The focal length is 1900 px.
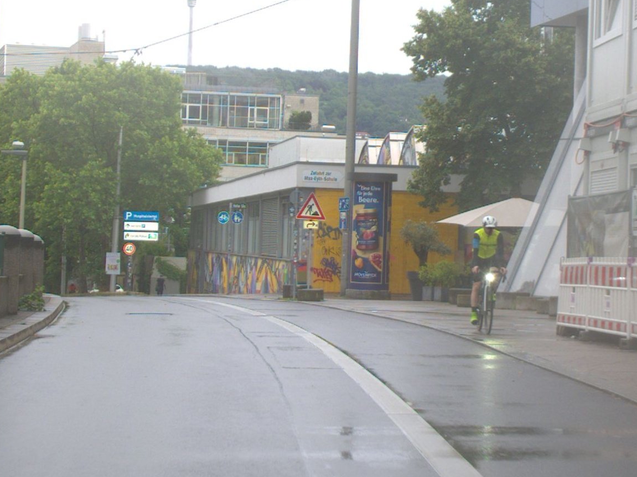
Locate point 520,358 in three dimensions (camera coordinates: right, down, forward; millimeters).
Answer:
(2277, 1342, 21400)

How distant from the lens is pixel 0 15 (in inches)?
1199

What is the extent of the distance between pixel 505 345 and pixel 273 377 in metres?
6.28

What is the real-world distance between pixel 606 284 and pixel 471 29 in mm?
36475

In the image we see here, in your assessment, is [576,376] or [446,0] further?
[446,0]

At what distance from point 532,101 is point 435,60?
366 cm

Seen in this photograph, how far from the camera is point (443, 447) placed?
1222 cm

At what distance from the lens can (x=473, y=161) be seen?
6298cm

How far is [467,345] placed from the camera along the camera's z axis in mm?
23512

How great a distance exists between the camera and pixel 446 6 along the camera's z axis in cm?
6137

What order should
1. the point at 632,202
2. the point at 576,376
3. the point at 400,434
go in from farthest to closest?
the point at 632,202, the point at 576,376, the point at 400,434

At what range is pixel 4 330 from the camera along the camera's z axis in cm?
2278

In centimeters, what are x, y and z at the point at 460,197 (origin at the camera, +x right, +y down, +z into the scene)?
(502, -146, 6706)

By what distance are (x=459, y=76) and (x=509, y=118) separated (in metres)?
2.51

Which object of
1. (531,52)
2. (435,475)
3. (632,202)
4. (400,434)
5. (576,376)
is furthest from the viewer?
(531,52)

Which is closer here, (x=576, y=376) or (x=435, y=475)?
(x=435, y=475)

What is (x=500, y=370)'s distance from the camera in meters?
19.3

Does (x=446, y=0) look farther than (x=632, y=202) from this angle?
Yes

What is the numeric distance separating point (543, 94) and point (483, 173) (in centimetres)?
335

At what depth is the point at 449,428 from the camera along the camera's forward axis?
530 inches

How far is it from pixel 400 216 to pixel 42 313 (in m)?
34.1

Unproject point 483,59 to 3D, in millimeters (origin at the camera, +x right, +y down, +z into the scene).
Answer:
(5360, -5772, 61542)

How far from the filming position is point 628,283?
24437 mm
